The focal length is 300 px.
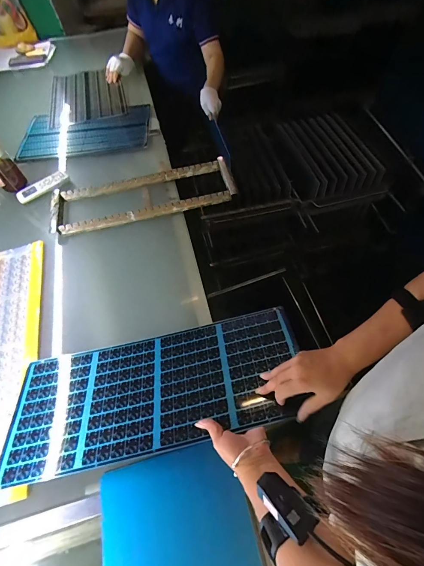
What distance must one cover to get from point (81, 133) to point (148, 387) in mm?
1029

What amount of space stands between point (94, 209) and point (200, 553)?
921 mm

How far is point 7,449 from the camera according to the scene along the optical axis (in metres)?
0.566

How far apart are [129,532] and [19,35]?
7.027 feet

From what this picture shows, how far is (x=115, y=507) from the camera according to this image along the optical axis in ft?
1.695

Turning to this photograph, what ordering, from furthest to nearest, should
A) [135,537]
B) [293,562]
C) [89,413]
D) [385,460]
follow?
[89,413], [135,537], [293,562], [385,460]

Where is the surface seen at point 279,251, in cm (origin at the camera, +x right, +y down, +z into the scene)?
(34.3, -15.1, 145.0)

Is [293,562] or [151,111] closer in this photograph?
[293,562]

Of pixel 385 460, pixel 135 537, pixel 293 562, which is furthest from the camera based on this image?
pixel 135 537

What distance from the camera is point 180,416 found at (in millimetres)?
533

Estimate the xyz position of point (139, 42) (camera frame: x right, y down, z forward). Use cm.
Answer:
(-31.7, -108.6, 142.0)

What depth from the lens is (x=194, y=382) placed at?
1.879 feet

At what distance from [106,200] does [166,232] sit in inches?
9.82

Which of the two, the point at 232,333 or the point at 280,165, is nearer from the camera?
the point at 232,333

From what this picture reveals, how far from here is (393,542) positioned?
154mm

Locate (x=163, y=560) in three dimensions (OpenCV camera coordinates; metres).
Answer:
(-0.078, 0.459, 0.486)

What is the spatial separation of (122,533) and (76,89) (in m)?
1.542

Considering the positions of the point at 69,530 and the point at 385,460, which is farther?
the point at 69,530

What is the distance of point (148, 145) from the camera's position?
1.116 metres

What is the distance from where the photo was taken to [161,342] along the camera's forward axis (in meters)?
0.662

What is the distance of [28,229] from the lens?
1.107m

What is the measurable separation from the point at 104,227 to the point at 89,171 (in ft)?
1.416

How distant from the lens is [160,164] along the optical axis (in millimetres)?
1097
